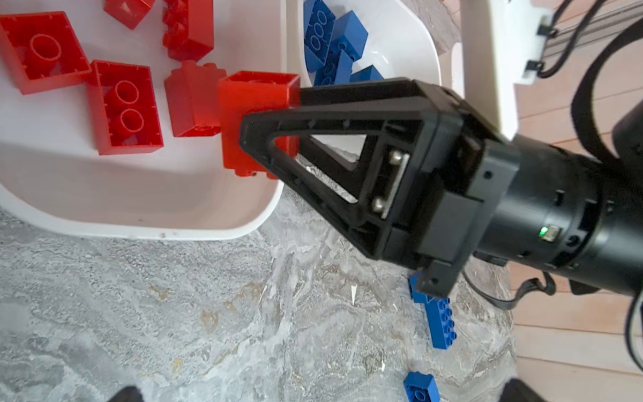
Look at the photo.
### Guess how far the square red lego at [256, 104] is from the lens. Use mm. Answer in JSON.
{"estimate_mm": 163}

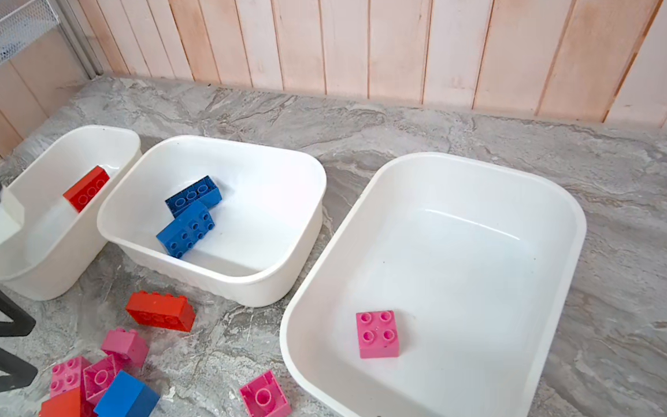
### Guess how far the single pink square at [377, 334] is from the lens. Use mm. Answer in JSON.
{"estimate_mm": 329}

